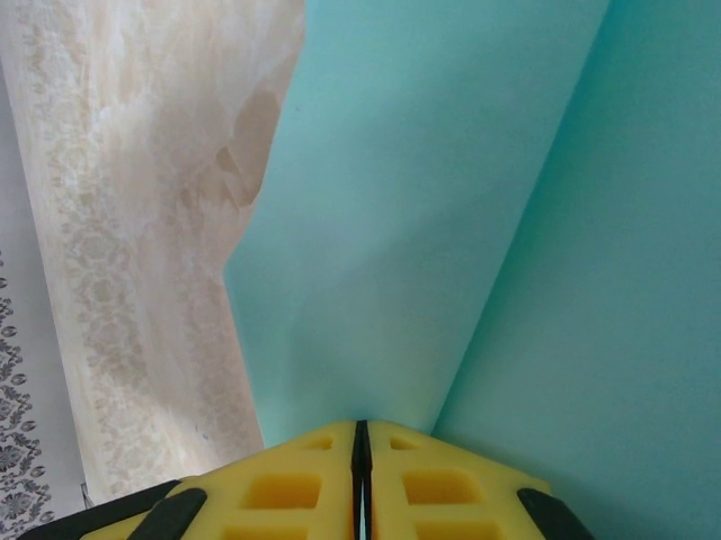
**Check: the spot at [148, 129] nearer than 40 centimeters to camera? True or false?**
True.

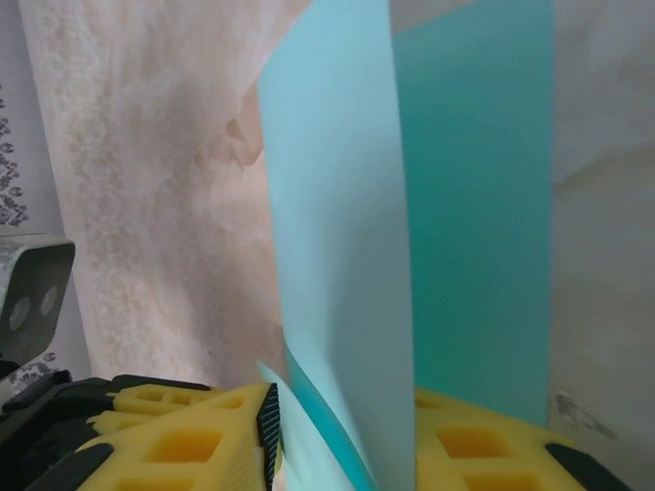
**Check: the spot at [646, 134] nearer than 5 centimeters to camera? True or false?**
False.

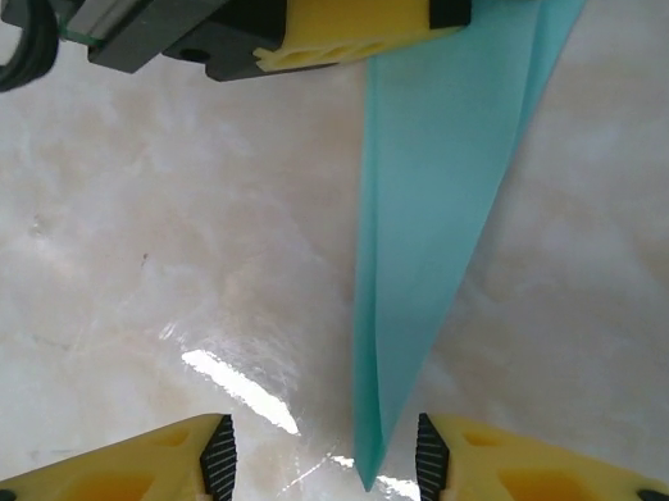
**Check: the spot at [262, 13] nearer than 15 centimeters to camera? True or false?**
True.

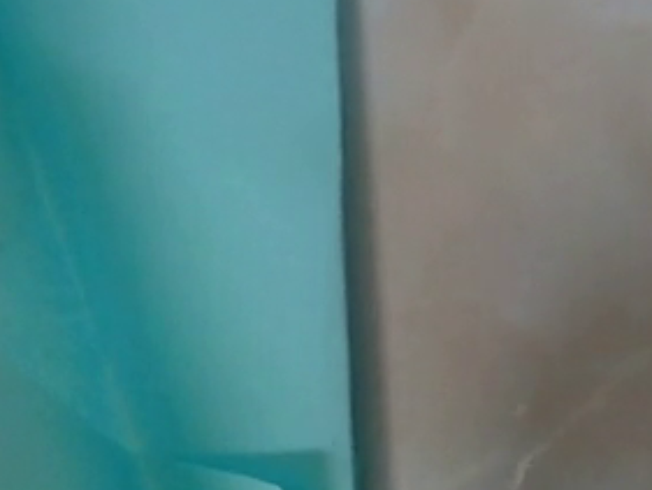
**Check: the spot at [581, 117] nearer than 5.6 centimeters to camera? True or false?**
False.

